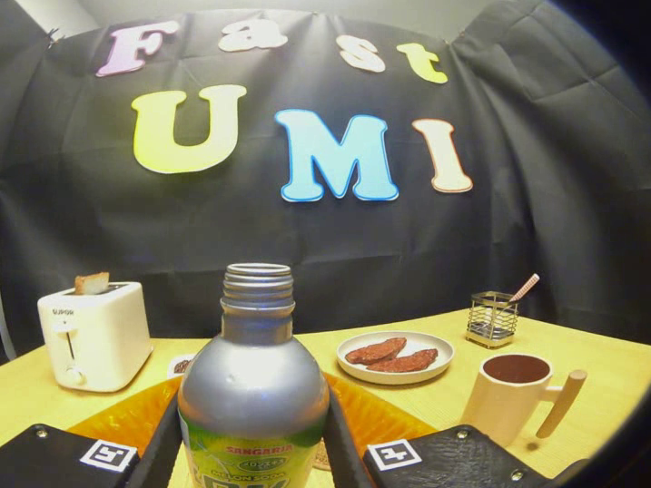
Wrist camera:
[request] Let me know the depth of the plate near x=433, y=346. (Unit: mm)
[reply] around 482 millimeters
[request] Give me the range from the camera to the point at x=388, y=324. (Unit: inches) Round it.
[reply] around 30 inches
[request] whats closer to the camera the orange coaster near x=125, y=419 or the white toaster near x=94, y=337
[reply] the orange coaster
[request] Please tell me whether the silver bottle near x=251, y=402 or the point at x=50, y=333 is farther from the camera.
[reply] the point at x=50, y=333
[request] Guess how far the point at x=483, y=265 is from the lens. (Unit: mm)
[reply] around 898 millimeters
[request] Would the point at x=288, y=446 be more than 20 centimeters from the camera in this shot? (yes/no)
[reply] no
